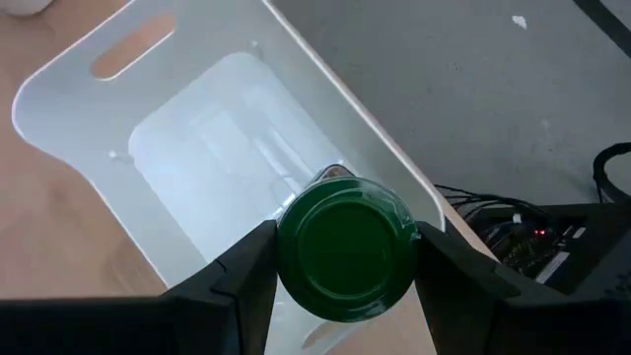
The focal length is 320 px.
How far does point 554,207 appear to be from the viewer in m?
0.69

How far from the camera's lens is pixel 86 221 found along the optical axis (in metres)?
0.23

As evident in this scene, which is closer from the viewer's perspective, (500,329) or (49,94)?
(500,329)

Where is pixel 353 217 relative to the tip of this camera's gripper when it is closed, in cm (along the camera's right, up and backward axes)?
(0.0, 0.7, 1.5)

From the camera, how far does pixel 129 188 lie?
0.21 metres

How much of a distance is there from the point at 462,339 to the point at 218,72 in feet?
0.75

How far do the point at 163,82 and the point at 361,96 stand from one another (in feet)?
3.06

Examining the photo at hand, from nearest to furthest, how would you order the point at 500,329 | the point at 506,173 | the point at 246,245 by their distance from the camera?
1. the point at 500,329
2. the point at 246,245
3. the point at 506,173

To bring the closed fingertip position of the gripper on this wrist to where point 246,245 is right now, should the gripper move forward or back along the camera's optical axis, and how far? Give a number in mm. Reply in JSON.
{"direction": "back", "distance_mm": 25}

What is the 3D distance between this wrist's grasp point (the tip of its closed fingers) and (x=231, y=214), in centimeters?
14.1

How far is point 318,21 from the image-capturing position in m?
1.12

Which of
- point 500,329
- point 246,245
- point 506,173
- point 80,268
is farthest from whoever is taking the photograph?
point 506,173

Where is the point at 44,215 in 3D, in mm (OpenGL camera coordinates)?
(-202, -27, -234)

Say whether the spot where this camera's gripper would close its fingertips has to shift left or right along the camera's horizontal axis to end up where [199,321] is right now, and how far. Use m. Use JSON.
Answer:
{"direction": "left", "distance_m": 0.028}

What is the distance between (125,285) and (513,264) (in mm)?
706

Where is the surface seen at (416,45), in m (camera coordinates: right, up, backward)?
(0.350, 0.465, -1.105)

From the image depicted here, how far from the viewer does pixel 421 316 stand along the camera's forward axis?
22.3 centimetres

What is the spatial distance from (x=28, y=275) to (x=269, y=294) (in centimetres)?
24.7

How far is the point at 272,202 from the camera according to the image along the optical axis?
230mm

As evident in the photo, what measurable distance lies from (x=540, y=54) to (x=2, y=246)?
141.3cm

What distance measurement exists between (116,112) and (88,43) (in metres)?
0.05

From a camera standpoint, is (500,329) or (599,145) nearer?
(500,329)

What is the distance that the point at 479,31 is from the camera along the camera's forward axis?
110.7 cm

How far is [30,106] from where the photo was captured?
6.36 inches

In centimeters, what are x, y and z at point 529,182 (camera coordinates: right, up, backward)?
(70.4, -1.1, -104.0)

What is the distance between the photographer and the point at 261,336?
0.08 metres
